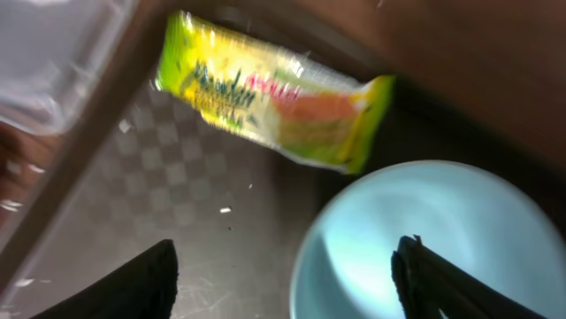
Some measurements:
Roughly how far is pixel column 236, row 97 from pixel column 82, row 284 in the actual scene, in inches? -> 5.5 in or so.
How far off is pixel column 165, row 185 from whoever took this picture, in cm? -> Looks like 16.8 cm.
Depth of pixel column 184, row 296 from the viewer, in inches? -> Maybe 6.5 in.
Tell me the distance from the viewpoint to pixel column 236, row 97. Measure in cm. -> That's 15.9 cm.
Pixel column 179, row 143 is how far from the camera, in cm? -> I'd estimate 17.0 cm.
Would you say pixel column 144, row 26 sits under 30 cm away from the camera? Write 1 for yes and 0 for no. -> 1
